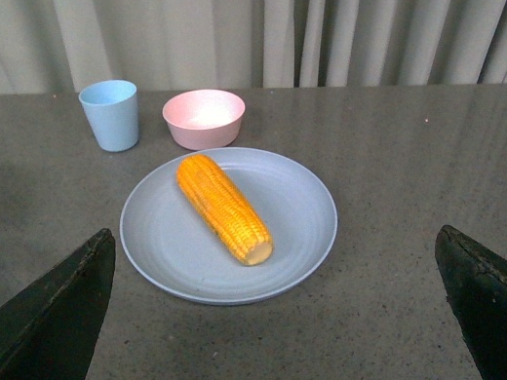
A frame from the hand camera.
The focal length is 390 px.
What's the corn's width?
46 millimetres.
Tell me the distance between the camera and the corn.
409 millimetres.
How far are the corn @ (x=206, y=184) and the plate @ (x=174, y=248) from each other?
73 millimetres.
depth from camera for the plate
394 millimetres.
